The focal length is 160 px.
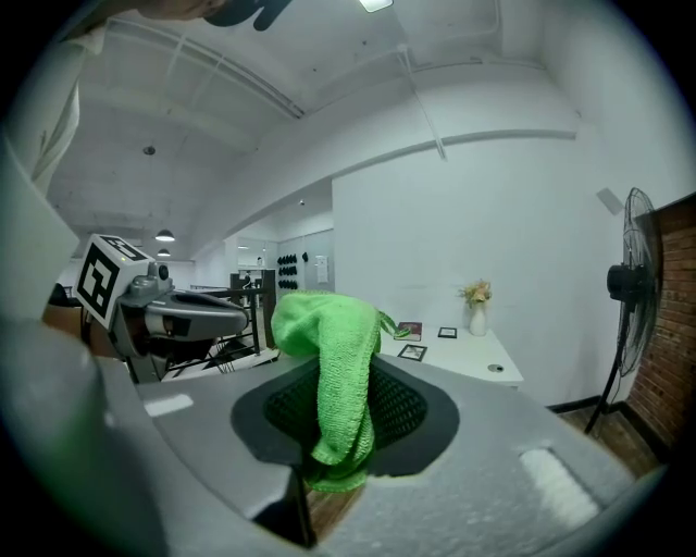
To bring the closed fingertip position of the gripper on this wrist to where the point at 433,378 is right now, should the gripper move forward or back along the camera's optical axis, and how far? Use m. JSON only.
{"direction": "back", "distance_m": 0.042}

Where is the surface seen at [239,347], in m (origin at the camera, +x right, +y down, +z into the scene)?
(-1.909, 1.272, 2.456)

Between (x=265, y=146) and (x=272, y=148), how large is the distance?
0.971 ft

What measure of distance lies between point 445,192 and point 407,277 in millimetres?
675

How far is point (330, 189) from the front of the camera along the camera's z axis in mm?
1706

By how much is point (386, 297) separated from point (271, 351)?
1952 millimetres

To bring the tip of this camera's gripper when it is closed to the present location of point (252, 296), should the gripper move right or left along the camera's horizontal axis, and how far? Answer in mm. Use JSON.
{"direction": "left", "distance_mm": 1241}

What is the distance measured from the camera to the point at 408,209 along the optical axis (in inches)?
44.39

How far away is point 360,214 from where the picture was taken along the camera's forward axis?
1.338 meters

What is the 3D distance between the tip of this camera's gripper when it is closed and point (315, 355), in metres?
0.020

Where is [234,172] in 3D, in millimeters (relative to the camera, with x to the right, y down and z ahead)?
(-2479, -2248, 2813)

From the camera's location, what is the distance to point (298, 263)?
179.46 inches

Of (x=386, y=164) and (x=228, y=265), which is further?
(x=228, y=265)

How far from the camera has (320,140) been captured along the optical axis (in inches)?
60.16

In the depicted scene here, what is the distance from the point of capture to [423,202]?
106.6 centimetres

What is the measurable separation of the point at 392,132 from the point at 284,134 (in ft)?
5.793

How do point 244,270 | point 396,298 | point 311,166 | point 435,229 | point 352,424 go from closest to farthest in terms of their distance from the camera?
point 352,424, point 435,229, point 396,298, point 311,166, point 244,270

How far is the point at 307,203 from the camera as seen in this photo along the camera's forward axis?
405.0 centimetres

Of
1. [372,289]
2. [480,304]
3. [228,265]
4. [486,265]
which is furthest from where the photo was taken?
[228,265]

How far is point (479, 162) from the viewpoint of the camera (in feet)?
2.737

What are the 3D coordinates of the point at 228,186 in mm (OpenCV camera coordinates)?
(-2646, -1976, 2916)

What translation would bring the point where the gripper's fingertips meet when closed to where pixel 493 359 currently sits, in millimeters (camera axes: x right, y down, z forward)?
(621, 303, 409)

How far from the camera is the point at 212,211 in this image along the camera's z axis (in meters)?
3.517

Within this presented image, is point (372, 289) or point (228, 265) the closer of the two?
point (372, 289)

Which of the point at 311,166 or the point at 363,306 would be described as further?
the point at 311,166

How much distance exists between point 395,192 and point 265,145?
8.311 feet

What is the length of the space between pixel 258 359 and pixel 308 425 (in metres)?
2.452
